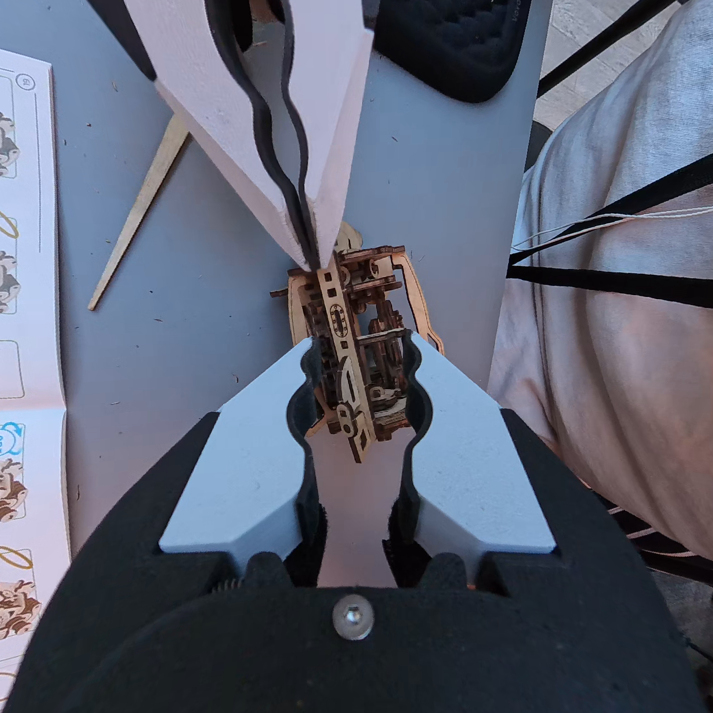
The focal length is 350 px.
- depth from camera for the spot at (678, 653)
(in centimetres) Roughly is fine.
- 5 cm
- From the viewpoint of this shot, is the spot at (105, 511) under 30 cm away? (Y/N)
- Y
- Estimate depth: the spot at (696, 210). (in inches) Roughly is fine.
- 7 in
